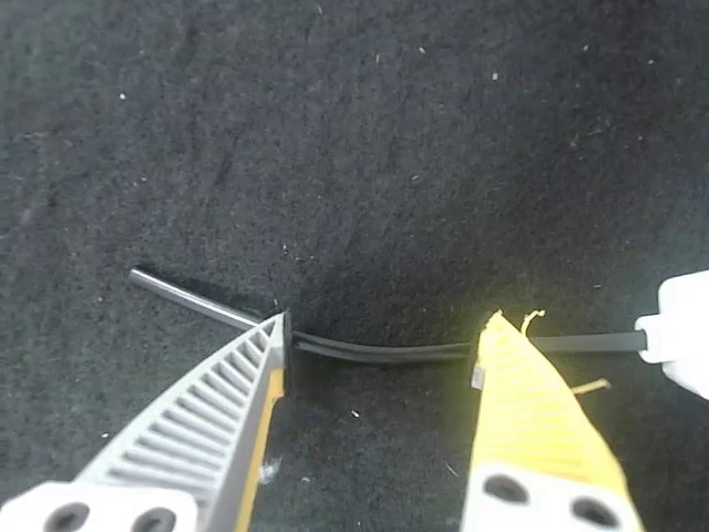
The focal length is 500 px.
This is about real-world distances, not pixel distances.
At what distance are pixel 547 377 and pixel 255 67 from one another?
0.098 meters

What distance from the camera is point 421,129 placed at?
5.05 inches

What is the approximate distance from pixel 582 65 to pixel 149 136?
111 mm

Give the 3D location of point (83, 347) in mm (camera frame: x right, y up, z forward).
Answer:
(-65, -22, 127)

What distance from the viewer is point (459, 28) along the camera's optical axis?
5.04 inches

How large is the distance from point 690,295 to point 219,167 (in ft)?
0.387

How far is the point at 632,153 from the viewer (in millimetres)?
131

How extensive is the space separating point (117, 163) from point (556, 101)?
112 millimetres

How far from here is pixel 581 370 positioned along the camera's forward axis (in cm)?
13.3

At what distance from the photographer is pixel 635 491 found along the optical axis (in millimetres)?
135

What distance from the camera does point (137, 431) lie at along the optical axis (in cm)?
8.6

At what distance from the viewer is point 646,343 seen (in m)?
0.128

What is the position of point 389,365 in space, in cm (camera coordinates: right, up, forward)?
(1.3, -2.8, 13.0)

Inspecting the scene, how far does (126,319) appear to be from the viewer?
12.7 cm

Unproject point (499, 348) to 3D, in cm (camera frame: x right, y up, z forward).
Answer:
(3.5, -2.0, 11.1)

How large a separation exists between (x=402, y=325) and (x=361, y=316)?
0.011m

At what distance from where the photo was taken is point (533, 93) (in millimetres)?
129

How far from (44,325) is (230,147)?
6.4 centimetres
